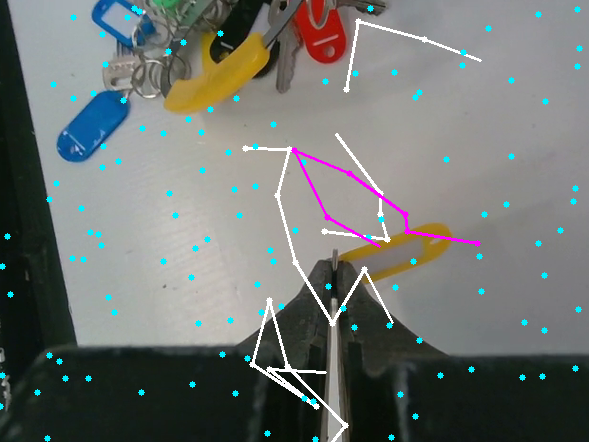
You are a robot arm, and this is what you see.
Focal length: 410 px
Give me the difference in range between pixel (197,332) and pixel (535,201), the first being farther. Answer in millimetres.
28mm.
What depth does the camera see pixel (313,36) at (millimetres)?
213mm.
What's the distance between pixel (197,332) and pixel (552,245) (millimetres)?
176mm.
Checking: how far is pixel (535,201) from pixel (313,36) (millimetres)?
139mm.
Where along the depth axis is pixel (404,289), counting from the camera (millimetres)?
189mm.
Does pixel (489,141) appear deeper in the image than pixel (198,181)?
No.
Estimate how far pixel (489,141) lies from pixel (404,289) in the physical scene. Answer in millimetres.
85mm.
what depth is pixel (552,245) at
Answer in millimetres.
177mm.
